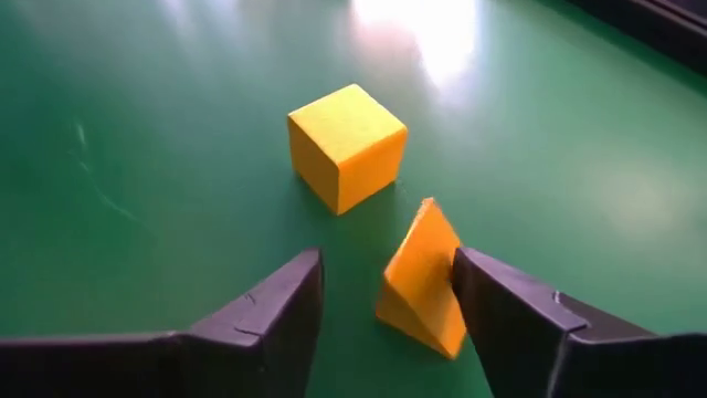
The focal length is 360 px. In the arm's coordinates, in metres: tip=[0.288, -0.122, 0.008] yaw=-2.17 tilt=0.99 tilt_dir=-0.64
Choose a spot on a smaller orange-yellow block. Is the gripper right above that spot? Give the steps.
Smaller orange-yellow block: at (421, 275)
Spot straight below the gripper: (396, 262)
Gap right in the image ≈ 0.006 m
Gap up in the image ≈ -0.004 m
Image right, in the arm's axes = (cos(yaw), sin(yaw)) = (cos(-2.17), sin(-2.17)) = (-0.564, -0.826)
Image up, in the arm's axes = (-sin(yaw), cos(yaw)) = (0.826, -0.564)
Move = gap right × image right + gap up × image up = 0.006 × (-0.564, -0.826) + (-0.004) × (0.826, -0.564) = (-0.007, -0.003) m
Goal = tip + move = (0.288, -0.122) + (-0.007, -0.003) = (0.281, -0.125) m
Distance to move = √((-0.007)² + (-0.003)²) = 0.008 m
Lined up (within 0.02 m)? 0.008 < 0.02, so yes
